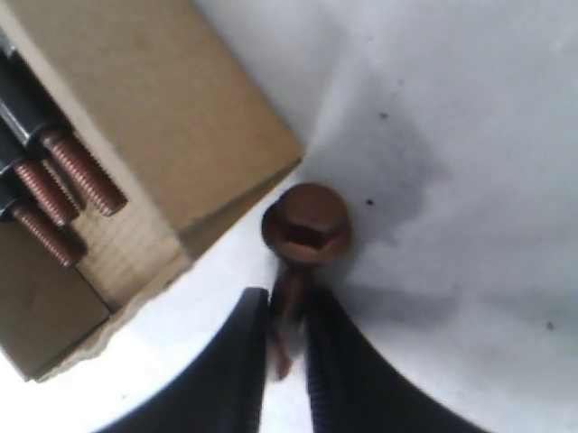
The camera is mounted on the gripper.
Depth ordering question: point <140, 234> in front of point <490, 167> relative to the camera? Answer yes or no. no
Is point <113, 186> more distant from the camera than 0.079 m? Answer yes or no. yes
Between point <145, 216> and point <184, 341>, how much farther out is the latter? Around 0.103 m deeper.
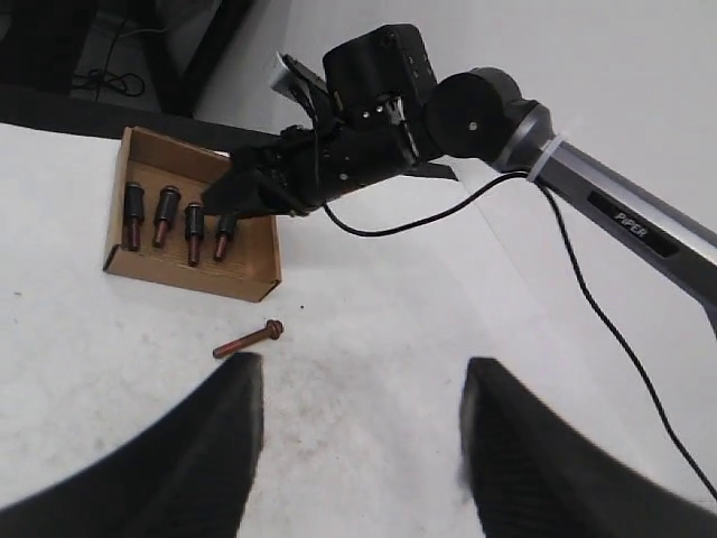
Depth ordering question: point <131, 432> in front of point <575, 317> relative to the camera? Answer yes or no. yes
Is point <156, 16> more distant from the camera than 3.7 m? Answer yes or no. no
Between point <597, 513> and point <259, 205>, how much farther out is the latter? Around 0.418 m deeper.
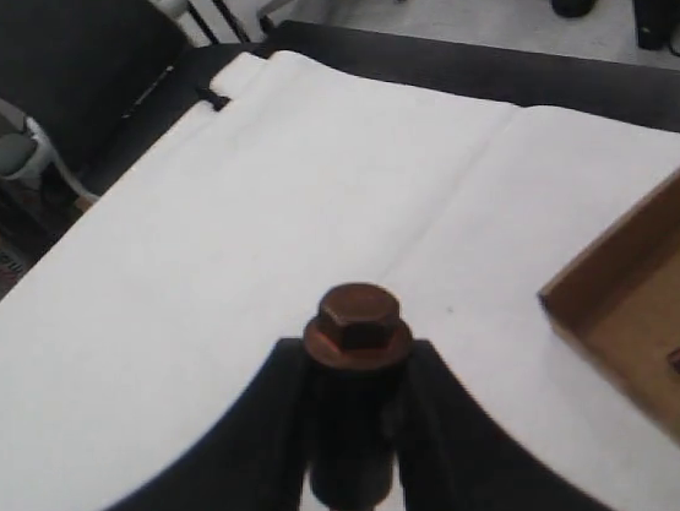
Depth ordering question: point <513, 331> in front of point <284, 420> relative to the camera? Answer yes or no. no
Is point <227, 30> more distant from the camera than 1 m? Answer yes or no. yes
